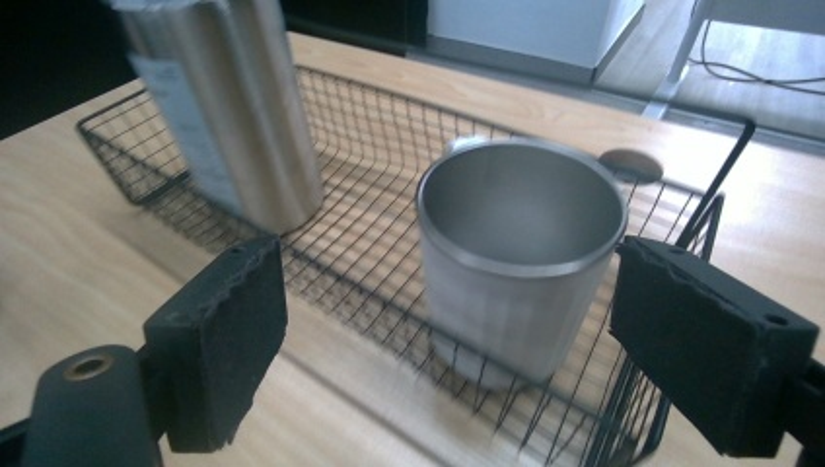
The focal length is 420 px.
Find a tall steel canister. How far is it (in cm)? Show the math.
Pixel: (234, 107)
Edges: (168, 123), (299, 92)
Span in pixels = √((299 - 168)² + (123 - 92)²) = 135 px
Actual span ≈ 7.8 cm
Distance from the camera = focal length × actual span / span in pixels = 420 × 7.8 / 135 = 24.3 cm
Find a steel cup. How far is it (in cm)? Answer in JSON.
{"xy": [516, 253], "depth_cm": 24.5}
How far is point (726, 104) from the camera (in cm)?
160.1
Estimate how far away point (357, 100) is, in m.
0.450
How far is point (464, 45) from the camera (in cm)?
197.8
